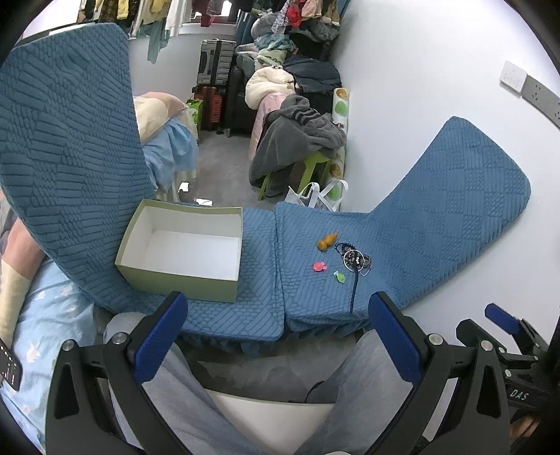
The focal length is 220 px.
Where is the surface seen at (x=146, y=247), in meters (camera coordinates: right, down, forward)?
(-0.321, 0.042, 0.459)

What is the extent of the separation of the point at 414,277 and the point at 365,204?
0.496m

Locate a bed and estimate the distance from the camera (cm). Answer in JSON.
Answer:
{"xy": [165, 140], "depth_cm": 59.3}

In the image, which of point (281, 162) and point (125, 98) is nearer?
point (125, 98)

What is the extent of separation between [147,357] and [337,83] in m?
1.517

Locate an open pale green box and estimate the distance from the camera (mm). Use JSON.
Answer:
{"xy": [182, 277], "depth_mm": 337}

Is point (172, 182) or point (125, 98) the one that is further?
point (172, 182)

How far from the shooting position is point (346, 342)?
834 mm

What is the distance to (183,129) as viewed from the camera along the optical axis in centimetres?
71.2

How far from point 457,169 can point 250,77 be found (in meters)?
1.469

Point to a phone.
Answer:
(9, 364)

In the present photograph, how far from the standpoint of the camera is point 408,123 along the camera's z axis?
64.1 cm

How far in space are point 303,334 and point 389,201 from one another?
50.6 cm

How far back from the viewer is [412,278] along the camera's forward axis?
1.701ft

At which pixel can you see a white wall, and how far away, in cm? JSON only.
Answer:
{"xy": [403, 88], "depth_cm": 63.1}

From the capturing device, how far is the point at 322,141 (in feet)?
2.825

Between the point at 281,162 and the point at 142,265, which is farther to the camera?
the point at 281,162

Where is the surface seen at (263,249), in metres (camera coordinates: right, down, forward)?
(-0.035, 0.046, 0.544)

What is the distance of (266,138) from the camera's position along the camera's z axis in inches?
40.34

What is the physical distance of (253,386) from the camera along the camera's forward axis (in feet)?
2.103

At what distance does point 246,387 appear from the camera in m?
0.634
